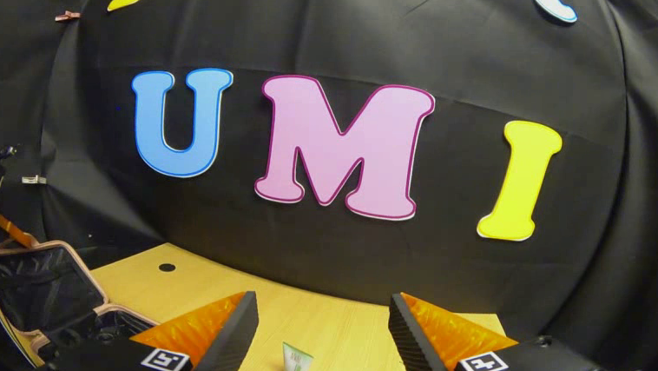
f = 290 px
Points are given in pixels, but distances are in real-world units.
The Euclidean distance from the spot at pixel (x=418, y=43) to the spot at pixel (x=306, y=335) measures seventy-nine centimetres.
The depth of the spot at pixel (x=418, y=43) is fifty-one centimetres.
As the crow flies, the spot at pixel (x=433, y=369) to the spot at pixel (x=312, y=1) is seventy-three centimetres.
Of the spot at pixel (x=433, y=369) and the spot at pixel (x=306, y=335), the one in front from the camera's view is the spot at pixel (x=433, y=369).
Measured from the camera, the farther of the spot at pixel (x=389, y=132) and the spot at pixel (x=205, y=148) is the spot at pixel (x=205, y=148).
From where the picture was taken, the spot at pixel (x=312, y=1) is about fifty-three centimetres away.
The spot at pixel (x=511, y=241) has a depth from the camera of fifty-six centimetres.
